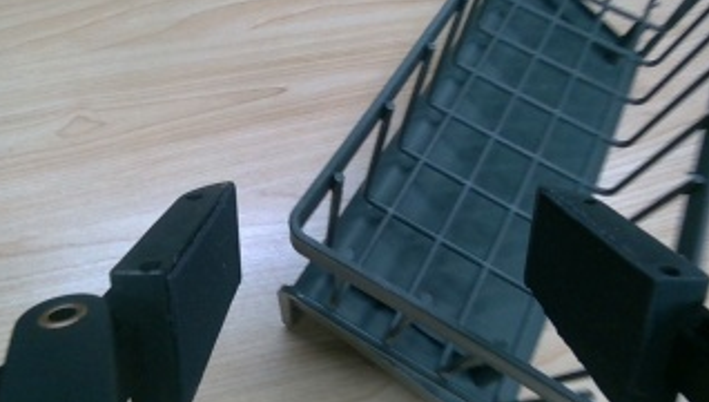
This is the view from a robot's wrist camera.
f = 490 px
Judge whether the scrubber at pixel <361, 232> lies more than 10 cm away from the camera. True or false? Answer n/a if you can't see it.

n/a

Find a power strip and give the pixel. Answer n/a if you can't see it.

n/a

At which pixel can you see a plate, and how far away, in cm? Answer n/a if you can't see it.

n/a

I'm trying to figure out if the spot at <270, 298> or the spot at <103, 61> is closer to the camera. Which? Answer in a sentence.

For the spot at <270, 298> versus the spot at <103, 61>, closer to the camera is the spot at <270, 298>.

Point to the basket, then give the depth in cm. Answer n/a if you can't see it.

<525, 132>, 24.8 cm

depth from camera for the spot at <1, 123>
Measure in cm. Answer in a sentence.

From the lens, the spot at <1, 123> is about 22.6 cm away.

